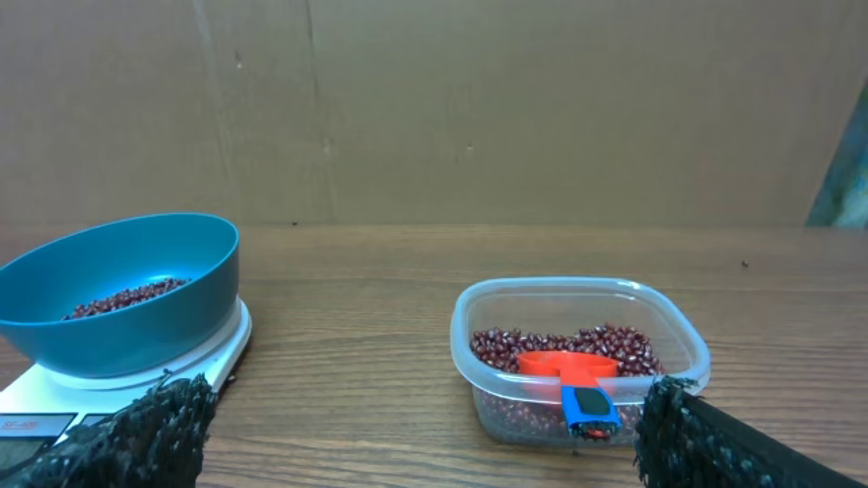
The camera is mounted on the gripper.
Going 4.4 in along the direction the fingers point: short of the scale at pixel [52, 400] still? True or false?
True
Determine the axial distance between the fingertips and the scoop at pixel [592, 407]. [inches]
Approximately 3.0 in
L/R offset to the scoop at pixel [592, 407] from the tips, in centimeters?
Right 7.2 cm
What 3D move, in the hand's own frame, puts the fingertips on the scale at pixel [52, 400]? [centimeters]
Left 27.3 cm; down 16.3 cm; forward 16.4 cm
